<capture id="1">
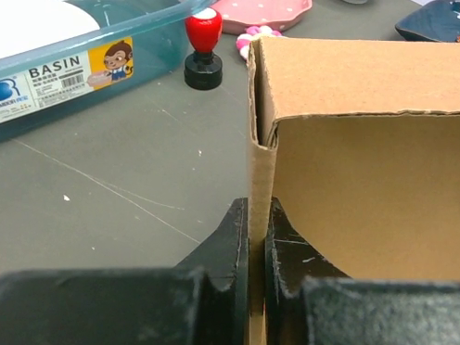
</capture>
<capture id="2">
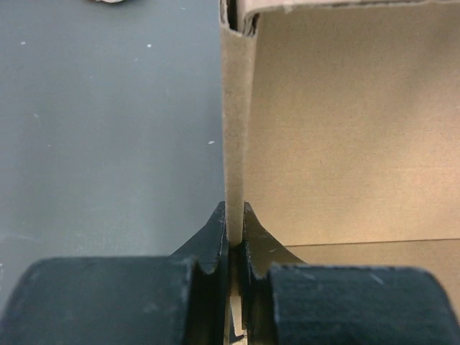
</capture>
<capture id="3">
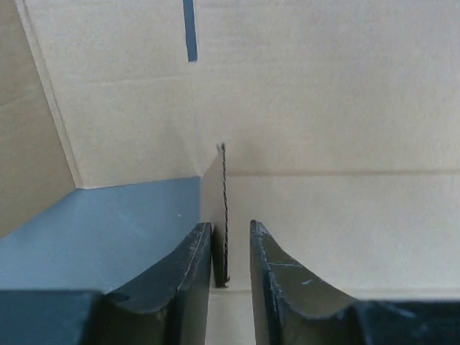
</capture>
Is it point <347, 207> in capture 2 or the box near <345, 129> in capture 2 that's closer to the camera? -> The box near <345, 129> in capture 2
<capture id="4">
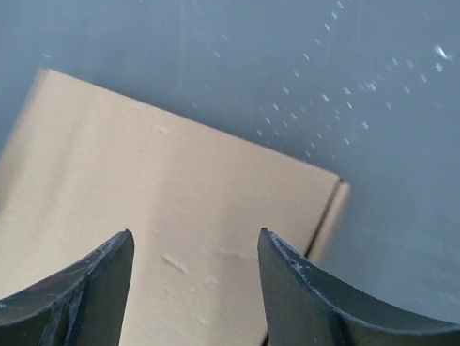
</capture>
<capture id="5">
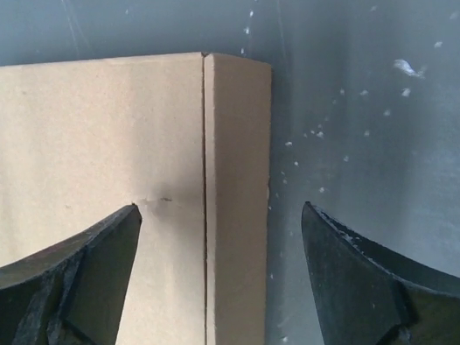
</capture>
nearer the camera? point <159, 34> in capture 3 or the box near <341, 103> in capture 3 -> Point <159, 34> in capture 3
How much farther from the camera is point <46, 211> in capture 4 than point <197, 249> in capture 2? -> 17.9 centimeters
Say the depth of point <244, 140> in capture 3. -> 17.7 centimeters
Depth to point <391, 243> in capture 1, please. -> 17.5 centimeters
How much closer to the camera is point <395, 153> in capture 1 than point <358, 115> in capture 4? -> 12.1 centimeters
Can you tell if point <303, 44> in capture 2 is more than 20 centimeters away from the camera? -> No
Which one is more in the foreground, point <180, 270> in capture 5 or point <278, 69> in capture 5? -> Point <180, 270> in capture 5
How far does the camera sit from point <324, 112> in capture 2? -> 13.1 centimeters
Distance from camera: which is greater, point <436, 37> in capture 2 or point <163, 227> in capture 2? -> Point <163, 227> in capture 2
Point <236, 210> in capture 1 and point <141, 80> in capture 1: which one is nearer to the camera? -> Point <236, 210> in capture 1
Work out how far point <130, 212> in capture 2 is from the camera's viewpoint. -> 21.9 centimeters
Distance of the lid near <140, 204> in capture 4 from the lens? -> 24.2 centimeters
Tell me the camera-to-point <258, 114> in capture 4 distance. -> 29.8 centimeters
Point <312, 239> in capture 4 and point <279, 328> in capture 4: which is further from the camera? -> Point <312, 239> in capture 4
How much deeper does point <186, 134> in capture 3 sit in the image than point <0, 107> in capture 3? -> 3.2 centimeters
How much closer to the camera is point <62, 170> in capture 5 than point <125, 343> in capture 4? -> 3.7 centimeters
